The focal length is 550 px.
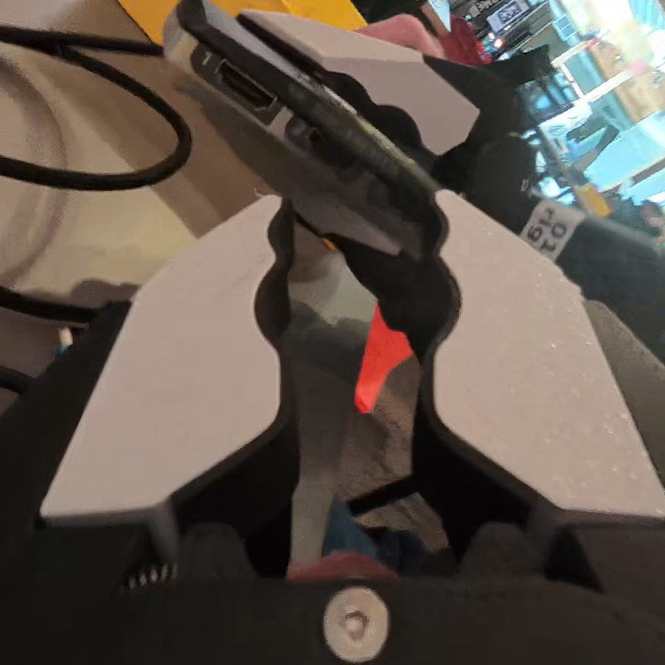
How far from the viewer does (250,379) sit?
0.08 meters

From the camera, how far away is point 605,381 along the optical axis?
0.08 meters

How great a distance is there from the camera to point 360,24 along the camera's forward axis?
1.699 feet

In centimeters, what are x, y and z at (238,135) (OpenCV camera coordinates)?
(-2.6, -5.6, 14.7)

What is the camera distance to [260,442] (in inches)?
2.87

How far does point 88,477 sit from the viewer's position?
0.07 meters

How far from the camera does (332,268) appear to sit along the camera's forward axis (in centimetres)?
44.9

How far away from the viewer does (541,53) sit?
7.826ft

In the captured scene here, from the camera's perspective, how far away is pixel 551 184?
467.6 centimetres

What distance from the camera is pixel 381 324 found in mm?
1588
